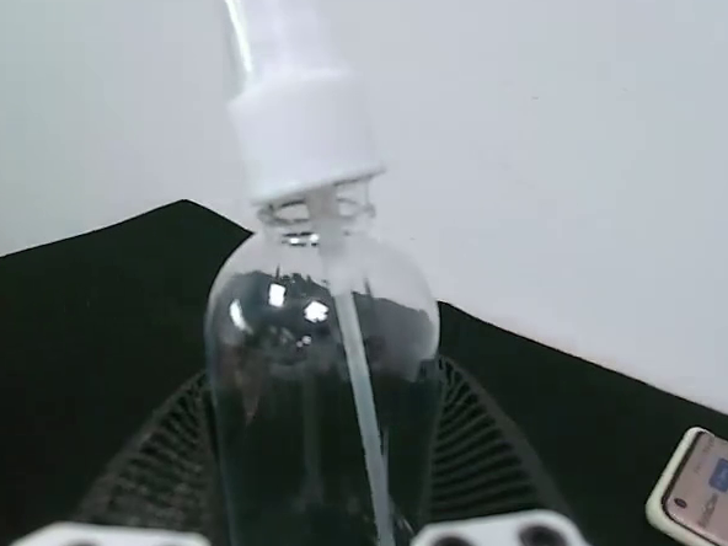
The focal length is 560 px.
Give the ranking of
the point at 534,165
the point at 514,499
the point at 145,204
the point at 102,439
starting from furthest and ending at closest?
the point at 145,204, the point at 534,165, the point at 102,439, the point at 514,499

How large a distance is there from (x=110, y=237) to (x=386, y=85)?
236 millimetres

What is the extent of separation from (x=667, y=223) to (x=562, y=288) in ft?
0.238

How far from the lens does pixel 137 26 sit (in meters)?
0.476

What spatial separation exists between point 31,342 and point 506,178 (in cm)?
29.6

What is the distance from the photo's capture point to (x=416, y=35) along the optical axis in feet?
1.186

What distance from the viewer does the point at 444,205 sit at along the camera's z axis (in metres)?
0.390

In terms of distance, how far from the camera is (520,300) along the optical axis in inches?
14.93

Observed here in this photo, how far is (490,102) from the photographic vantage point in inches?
13.77

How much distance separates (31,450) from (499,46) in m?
0.324

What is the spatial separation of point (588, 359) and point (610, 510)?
0.136 meters

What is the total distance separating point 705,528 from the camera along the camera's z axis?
0.230 metres

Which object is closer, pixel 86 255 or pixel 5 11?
pixel 86 255

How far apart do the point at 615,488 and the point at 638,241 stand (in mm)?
145

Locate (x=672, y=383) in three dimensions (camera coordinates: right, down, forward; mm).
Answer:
(184, 66, 339)

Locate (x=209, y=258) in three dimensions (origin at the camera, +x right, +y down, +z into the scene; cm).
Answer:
(-11.4, -1.0, 41.0)

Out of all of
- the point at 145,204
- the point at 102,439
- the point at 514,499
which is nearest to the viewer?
the point at 514,499

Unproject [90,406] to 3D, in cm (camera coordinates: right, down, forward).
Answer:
(-13.0, 6.3, 26.4)

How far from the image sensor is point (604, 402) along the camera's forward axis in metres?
0.307

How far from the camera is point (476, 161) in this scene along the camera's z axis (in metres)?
0.367

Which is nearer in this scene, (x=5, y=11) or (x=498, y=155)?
(x=498, y=155)

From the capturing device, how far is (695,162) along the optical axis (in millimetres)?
300

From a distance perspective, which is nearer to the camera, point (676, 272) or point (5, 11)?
point (676, 272)
